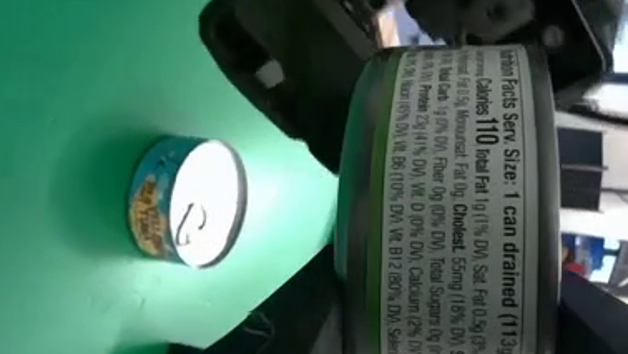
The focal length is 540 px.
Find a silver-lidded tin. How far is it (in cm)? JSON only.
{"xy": [446, 245], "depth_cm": 8.3}
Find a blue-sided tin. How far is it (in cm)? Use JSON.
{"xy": [168, 220], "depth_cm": 31.7}
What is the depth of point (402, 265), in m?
0.083
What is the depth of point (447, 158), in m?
0.087
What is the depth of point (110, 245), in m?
0.317
